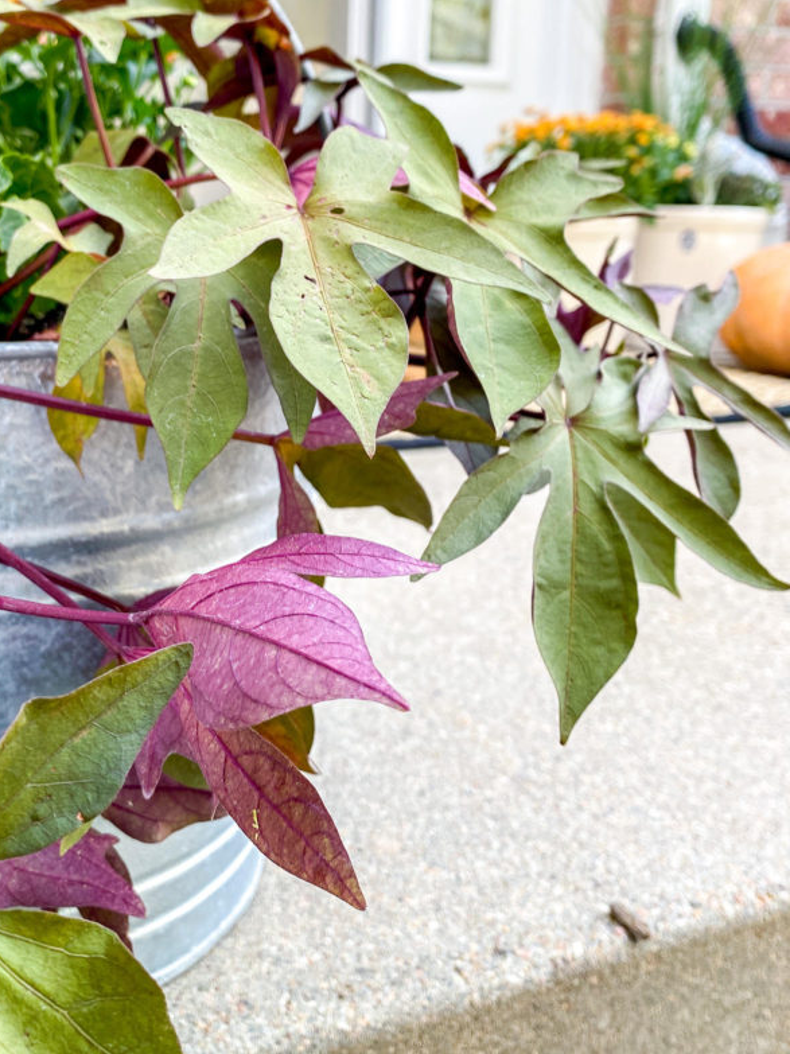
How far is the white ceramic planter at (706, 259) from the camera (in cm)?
192.3
